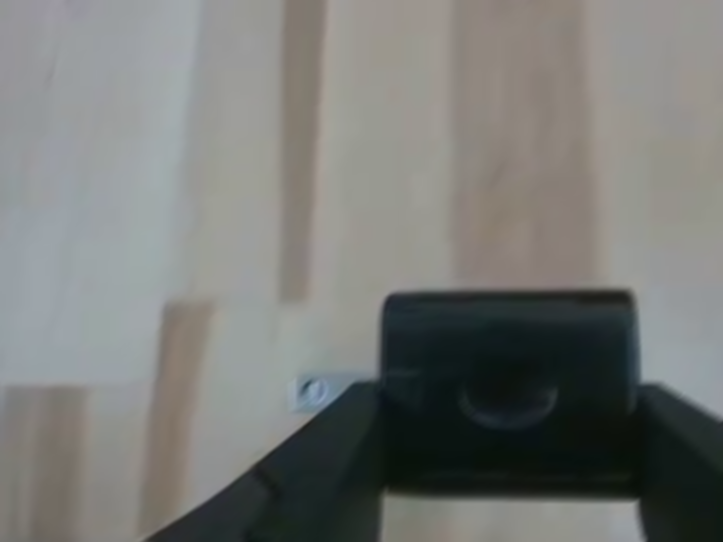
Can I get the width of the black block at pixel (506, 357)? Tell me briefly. My estimate is 3.7 centimeters.
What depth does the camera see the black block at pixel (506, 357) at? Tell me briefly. Its depth is about 10.2 centimeters.
